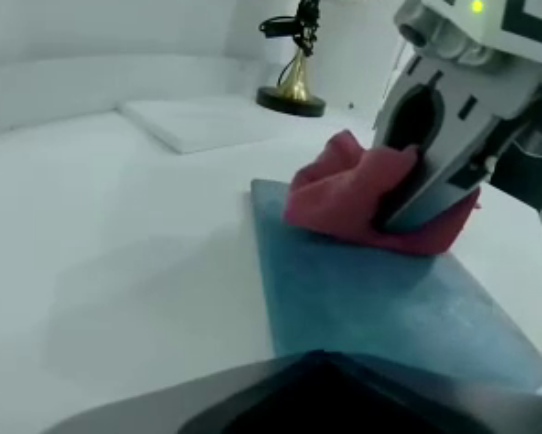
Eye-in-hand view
I want to know how far the cover near (350, 189) is from the small brass stand near (293, 79). Give it in meters. Answer: 0.404 metres
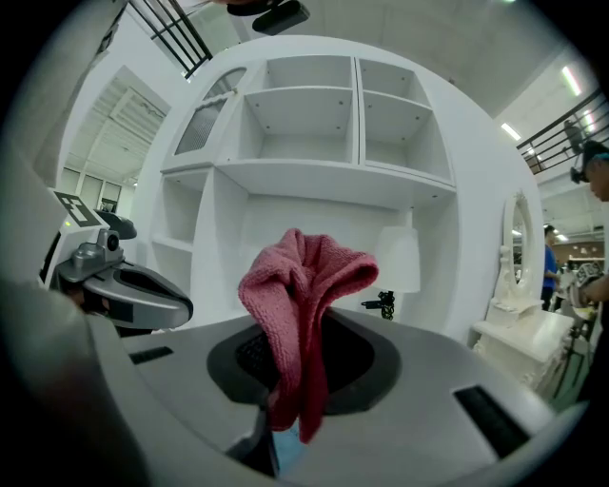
I want to know how far the pink cloth near (302, 286) is from the surface at (351, 144). Give it in meters. Answer: 0.378 metres
